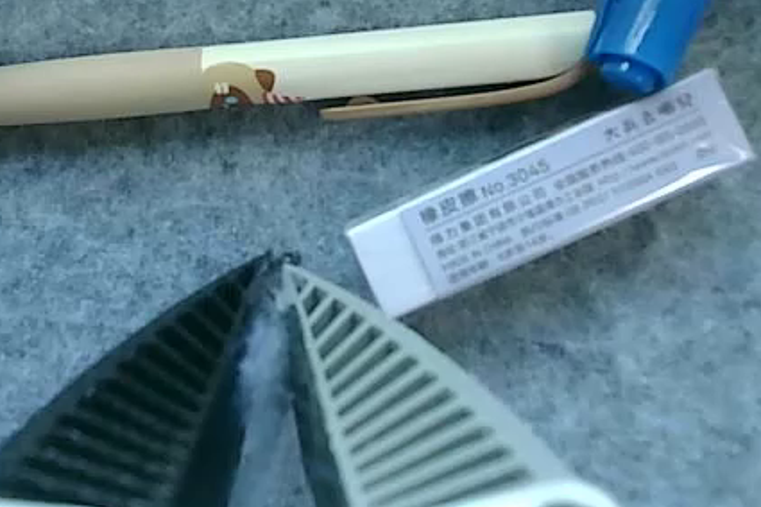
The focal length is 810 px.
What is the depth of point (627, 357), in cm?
13.2
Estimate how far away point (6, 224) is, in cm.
14.4
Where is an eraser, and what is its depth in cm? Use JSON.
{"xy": [554, 190], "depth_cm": 12.3}
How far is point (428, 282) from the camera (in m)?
0.122
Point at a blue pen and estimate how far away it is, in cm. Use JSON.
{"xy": [661, 13], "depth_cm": 12.5}
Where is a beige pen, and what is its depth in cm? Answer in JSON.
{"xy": [215, 74], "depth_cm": 13.3}
